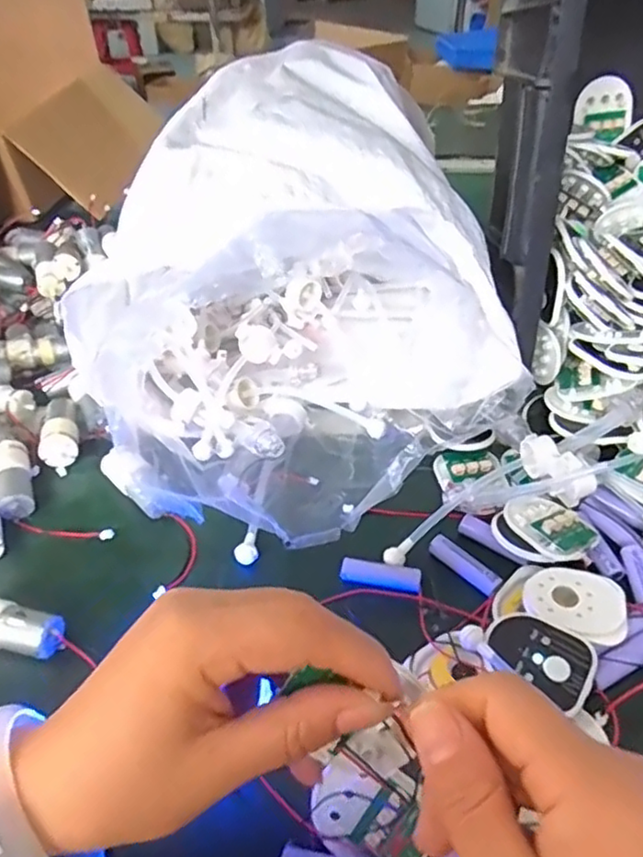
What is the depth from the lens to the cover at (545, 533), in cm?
41.2
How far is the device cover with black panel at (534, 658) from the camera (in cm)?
35.3
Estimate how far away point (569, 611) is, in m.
0.371
